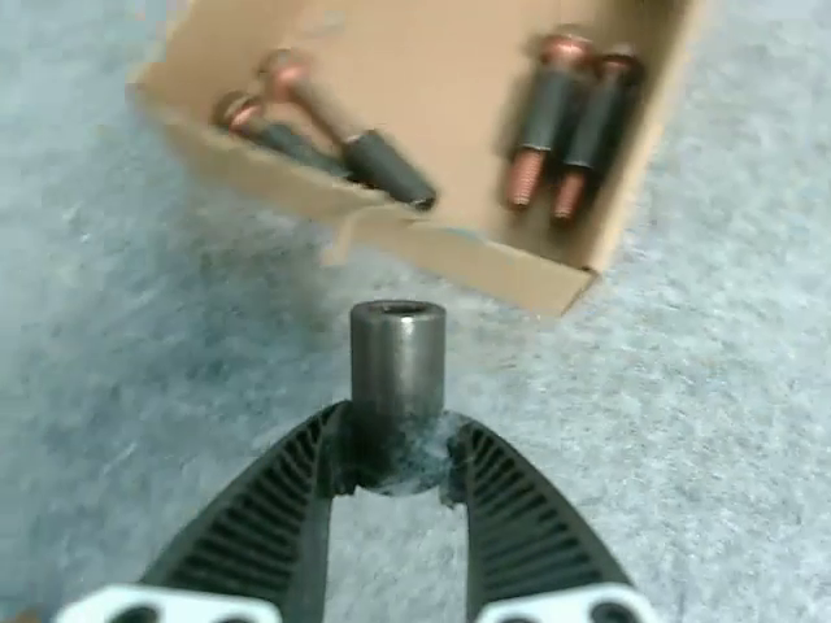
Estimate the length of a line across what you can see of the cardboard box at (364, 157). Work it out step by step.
Actual size ≈ 15.5 cm
Edge pixels: (183, 157), (648, 157)
Size in pixels = 648 - 183 = 465 px
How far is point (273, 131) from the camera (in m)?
0.21
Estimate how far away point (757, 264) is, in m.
0.22
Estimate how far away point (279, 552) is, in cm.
8.6
